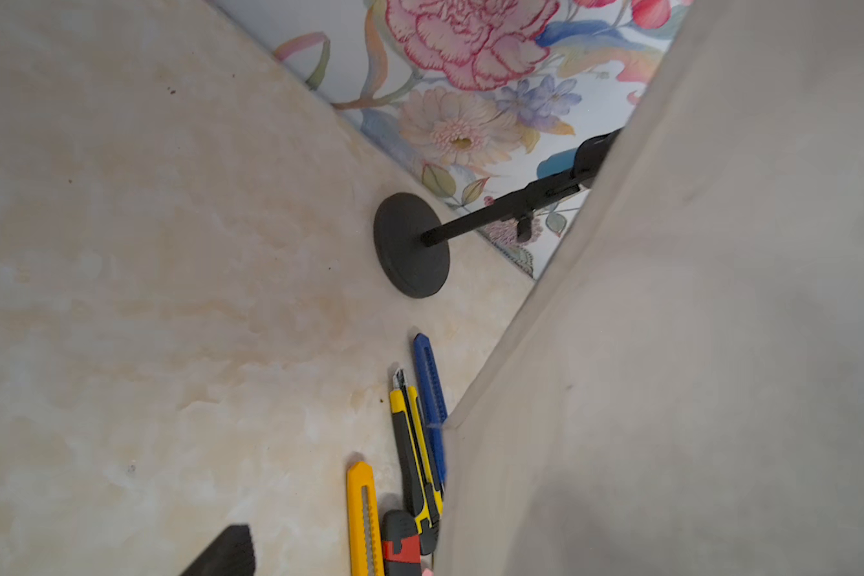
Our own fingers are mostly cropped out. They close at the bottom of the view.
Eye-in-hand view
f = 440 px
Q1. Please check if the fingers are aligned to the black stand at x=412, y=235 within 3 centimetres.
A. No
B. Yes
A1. A

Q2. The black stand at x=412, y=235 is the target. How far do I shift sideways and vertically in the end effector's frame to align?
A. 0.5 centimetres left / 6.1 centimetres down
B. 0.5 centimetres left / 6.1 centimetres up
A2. A

